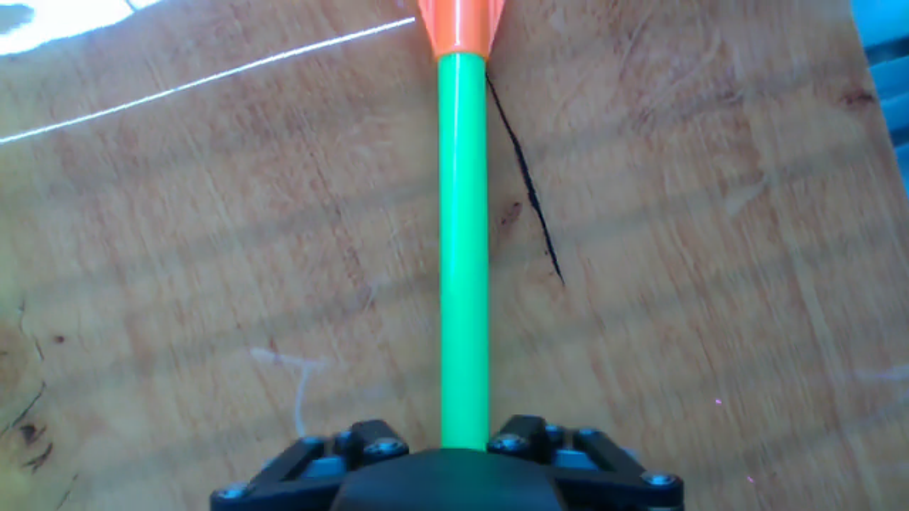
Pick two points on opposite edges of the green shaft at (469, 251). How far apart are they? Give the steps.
Physical size: about 1.9 cm
Edge pixels: (441, 252), (488, 251)
Size in the image = sqrt((488 - 441)^2 + (252 - 251)^2) = 47 px
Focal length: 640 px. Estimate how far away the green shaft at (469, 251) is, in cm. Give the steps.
Depth = focal length * physical size / size in the image = 640 * 1.9 / 47 = 25.9 cm
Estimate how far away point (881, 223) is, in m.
0.297
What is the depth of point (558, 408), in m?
0.284
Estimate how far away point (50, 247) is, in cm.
26.5
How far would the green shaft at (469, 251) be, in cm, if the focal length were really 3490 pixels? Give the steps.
Depth = focal length * physical size / size in the image = 3490 * 1.9 / 47 = 141.1 cm
